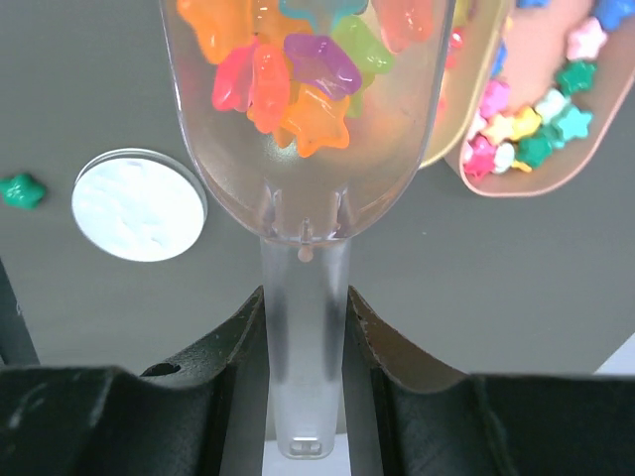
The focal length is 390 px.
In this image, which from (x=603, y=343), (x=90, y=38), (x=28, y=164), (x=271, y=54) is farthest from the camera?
(x=603, y=343)

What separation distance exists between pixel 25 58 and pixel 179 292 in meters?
0.191

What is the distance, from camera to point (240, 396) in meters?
0.072

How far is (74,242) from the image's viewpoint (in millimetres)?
281

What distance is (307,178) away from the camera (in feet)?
0.350

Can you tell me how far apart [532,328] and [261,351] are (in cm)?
46.2

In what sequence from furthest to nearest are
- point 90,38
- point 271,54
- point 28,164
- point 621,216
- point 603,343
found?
1. point 603,343
2. point 621,216
3. point 28,164
4. point 90,38
5. point 271,54

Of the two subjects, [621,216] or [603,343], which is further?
[603,343]

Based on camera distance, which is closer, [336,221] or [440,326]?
[336,221]

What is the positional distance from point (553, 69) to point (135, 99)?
0.273 m

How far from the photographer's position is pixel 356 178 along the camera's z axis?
0.358ft

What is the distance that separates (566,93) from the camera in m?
0.261

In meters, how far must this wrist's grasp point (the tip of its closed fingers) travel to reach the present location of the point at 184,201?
0.154

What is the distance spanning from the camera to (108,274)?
0.997 feet

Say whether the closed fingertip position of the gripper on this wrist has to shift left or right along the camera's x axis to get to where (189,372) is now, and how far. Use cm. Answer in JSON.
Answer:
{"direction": "left", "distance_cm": 2.0}

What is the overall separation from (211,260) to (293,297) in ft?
0.687

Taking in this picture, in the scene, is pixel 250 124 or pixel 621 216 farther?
pixel 621 216

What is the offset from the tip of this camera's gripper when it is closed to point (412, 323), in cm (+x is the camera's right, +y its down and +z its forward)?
(10.5, 6.8, 26.5)

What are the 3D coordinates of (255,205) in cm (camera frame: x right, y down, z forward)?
(-1.7, -1.0, 10.7)

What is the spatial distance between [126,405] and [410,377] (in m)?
0.049

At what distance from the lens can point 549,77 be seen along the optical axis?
26.4 centimetres

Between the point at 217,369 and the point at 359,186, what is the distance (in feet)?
0.203

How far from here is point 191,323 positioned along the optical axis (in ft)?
1.159

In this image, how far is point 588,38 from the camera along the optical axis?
23.9cm

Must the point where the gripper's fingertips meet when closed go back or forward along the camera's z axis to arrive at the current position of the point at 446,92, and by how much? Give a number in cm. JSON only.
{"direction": "forward", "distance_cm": 9.7}

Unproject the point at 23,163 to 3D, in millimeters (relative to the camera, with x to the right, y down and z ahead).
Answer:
(-185, -49, 241)

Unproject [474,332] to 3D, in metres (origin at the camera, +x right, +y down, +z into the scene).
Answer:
(0.182, 0.105, 0.446)
